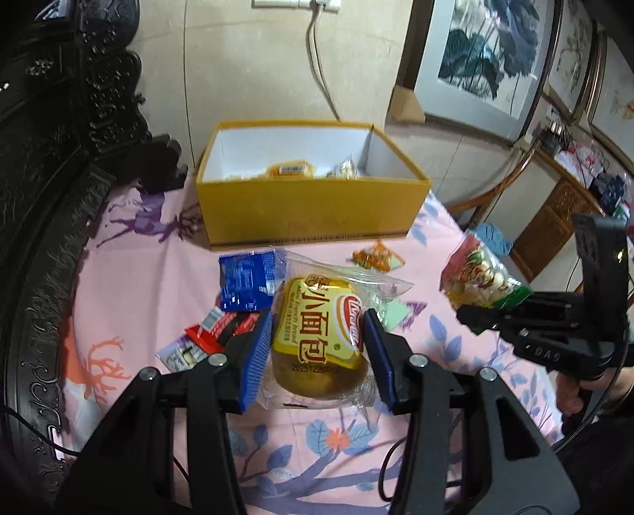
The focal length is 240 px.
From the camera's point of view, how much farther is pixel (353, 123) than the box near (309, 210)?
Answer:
13.1 cm
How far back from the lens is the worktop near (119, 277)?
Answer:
28.2 cm
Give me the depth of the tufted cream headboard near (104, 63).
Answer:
not in the image
